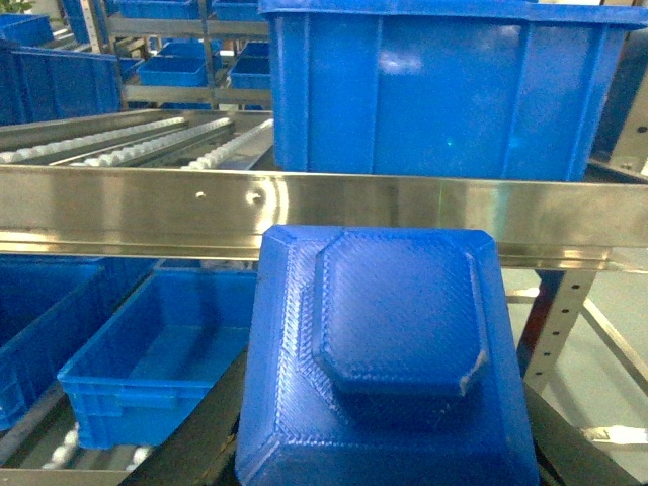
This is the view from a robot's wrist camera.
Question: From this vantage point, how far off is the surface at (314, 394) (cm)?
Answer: Around 6.0 cm.

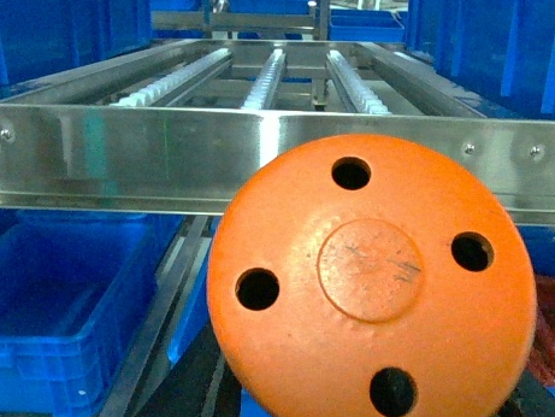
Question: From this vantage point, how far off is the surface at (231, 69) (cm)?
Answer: Around 123.3 cm.

